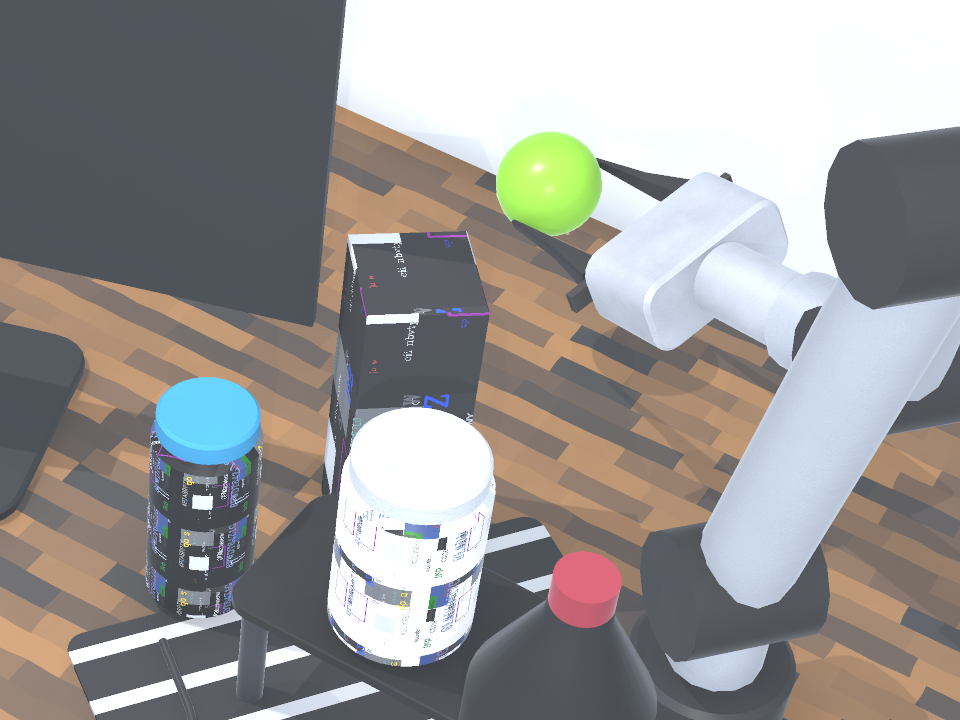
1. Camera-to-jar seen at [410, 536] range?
Approximately 1.19 metres.
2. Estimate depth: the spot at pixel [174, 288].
Approximately 1.37 metres.
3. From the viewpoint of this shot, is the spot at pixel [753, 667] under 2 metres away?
Yes.
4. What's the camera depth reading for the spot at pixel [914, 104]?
Approximately 1.51 metres.
